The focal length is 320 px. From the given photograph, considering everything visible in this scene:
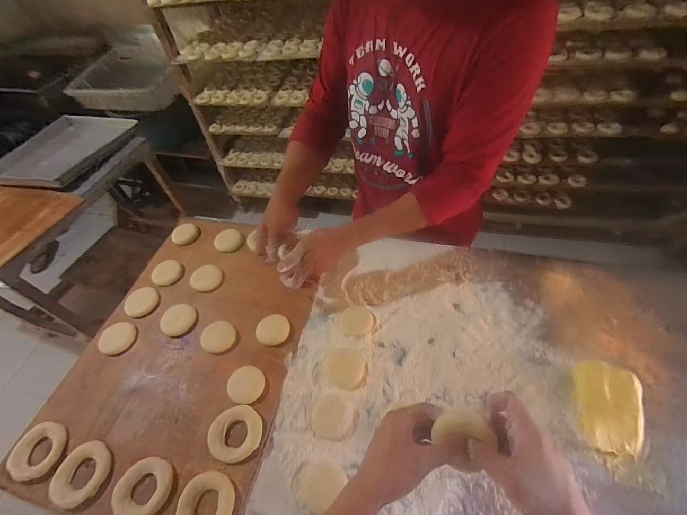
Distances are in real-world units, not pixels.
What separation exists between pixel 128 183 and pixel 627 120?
2.567 meters

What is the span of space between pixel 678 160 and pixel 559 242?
659 mm

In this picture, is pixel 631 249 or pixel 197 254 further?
pixel 631 249

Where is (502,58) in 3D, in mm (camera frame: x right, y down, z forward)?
(238, -298, 482)

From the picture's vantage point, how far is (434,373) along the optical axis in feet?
1.845

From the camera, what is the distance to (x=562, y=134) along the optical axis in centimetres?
134.8

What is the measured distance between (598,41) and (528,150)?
1.515 feet

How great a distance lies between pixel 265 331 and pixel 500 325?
0.452 meters

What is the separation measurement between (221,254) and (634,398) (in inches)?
32.16

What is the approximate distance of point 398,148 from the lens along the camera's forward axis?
0.683 meters

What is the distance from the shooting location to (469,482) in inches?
18.33

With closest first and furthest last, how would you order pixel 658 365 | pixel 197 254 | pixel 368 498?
pixel 368 498, pixel 658 365, pixel 197 254

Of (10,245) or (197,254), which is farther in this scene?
(10,245)

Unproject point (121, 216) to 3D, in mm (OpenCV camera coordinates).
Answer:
(-1360, -252, 1973)

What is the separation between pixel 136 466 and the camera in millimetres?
504

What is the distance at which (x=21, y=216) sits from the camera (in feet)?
3.821

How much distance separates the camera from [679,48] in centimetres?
113.0

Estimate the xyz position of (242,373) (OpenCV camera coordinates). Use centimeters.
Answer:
(-18.3, 21.1, 58.4)

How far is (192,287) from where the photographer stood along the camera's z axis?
0.715m

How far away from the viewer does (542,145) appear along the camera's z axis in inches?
59.50

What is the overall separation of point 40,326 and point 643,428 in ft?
8.013

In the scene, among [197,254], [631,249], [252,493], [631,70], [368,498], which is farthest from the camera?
[631,249]

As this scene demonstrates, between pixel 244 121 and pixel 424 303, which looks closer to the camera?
pixel 424 303
